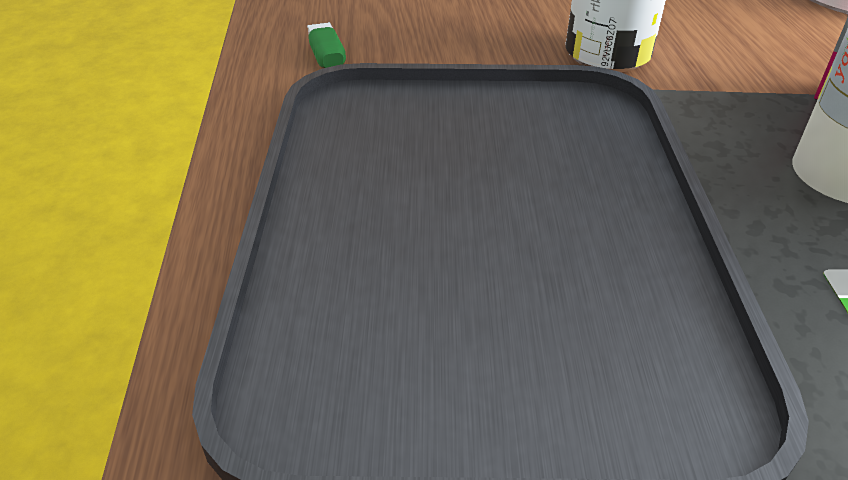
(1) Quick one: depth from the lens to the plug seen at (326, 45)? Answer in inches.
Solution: 19.0 in
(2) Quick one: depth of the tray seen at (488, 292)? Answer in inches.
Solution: 12.6 in
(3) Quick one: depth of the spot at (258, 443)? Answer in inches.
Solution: 10.3 in
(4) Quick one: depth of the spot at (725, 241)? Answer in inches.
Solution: 13.2 in
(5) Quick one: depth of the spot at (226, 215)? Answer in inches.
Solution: 14.5 in
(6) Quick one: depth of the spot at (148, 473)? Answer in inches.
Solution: 10.1 in
